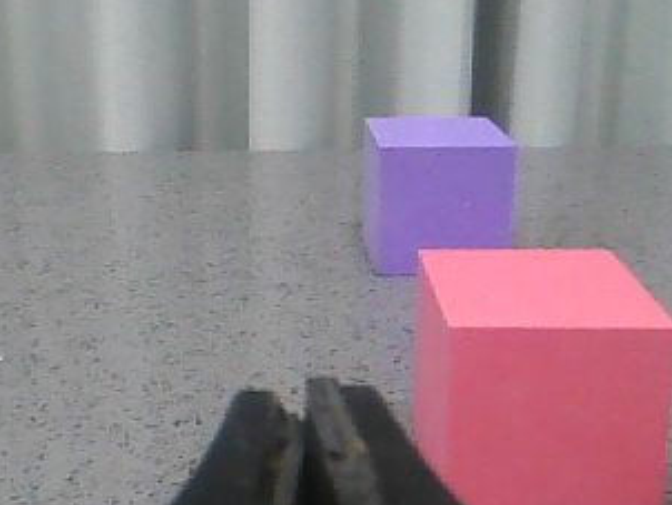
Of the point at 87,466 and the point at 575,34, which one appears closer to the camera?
the point at 87,466

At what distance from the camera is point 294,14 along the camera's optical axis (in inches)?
27.02

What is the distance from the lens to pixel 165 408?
0.370 metres

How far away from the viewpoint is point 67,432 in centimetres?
35.4

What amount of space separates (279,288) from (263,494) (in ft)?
1.263

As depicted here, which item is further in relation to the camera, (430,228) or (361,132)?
(361,132)

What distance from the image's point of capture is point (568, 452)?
0.983ft

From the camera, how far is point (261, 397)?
0.119 meters

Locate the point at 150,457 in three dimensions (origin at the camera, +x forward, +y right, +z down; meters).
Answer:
(0.340, -0.058, 0.063)

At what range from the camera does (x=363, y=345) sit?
0.422 metres

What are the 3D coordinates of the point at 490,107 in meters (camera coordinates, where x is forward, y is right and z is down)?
(0.745, 0.105, -0.099)

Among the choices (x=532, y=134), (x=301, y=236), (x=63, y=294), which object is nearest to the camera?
(x=63, y=294)

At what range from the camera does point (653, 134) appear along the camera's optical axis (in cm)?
76.1

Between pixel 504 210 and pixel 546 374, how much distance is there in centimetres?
20.5

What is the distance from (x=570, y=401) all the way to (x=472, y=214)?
202 mm

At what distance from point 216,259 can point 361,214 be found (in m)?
0.102

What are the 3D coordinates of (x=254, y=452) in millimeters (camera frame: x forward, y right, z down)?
(104, -8, 19)

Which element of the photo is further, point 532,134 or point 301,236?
point 532,134

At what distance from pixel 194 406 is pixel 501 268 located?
118 mm

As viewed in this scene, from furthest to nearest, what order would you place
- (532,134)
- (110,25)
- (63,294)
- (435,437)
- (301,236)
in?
(532,134)
(110,25)
(301,236)
(63,294)
(435,437)

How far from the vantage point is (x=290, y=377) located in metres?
0.394

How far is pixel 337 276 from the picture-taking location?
1.614 feet
